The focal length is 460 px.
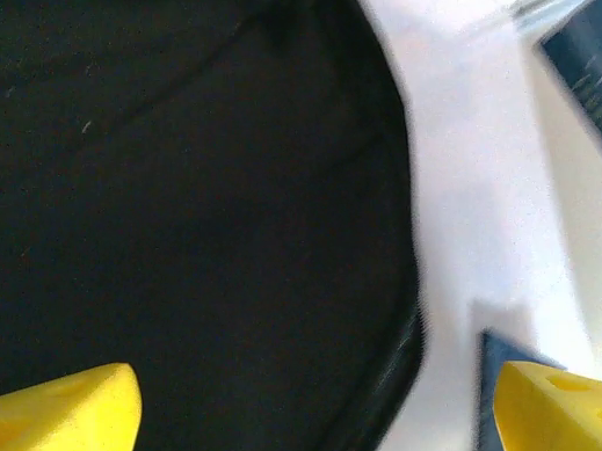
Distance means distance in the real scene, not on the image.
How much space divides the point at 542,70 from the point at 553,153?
0.13 m

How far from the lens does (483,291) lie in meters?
0.41

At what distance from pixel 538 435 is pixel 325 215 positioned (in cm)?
15.6

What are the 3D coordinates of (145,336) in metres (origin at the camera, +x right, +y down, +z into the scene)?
(-0.056, 0.040, 0.166)

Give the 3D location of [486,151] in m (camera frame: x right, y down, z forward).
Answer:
(0.196, -0.078, 0.474)

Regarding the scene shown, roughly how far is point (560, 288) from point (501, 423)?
0.53 meters

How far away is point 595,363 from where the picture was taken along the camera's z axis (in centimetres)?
63.3

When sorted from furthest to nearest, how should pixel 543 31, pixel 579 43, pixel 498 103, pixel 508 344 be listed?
pixel 543 31
pixel 498 103
pixel 508 344
pixel 579 43

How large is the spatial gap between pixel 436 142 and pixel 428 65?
3.06 inches

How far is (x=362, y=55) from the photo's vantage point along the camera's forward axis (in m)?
0.25

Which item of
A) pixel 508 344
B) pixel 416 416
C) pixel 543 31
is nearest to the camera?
pixel 416 416

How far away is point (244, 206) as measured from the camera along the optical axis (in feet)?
0.67

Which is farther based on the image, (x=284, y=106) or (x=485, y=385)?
(x=485, y=385)

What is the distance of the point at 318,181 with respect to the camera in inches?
9.00

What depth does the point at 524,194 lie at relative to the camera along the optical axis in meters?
0.53

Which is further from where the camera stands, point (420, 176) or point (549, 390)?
point (420, 176)

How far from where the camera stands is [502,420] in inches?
3.56

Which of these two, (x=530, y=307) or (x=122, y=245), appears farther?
(x=530, y=307)

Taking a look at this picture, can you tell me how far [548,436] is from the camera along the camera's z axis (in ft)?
0.24

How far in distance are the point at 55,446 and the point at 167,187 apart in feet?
0.42

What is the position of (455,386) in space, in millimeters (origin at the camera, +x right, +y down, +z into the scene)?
(120, 125, 354)

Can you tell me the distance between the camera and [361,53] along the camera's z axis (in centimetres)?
24.8
